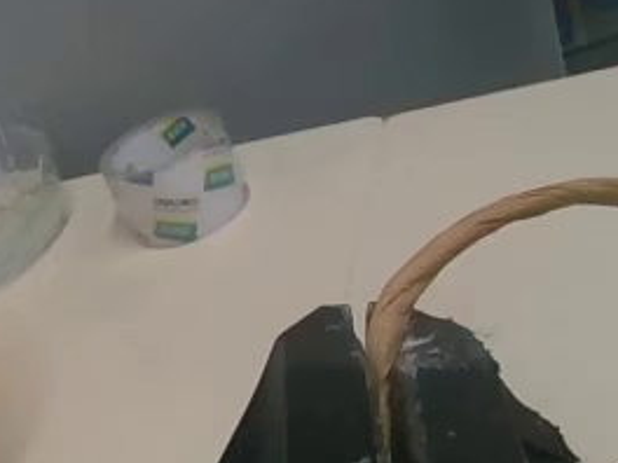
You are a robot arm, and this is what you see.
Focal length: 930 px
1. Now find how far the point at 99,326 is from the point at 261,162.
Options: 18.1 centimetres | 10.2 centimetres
18.1 centimetres
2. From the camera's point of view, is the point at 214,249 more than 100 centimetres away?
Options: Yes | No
No
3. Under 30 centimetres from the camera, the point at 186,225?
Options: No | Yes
No
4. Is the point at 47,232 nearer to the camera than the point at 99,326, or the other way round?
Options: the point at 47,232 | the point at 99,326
the point at 99,326
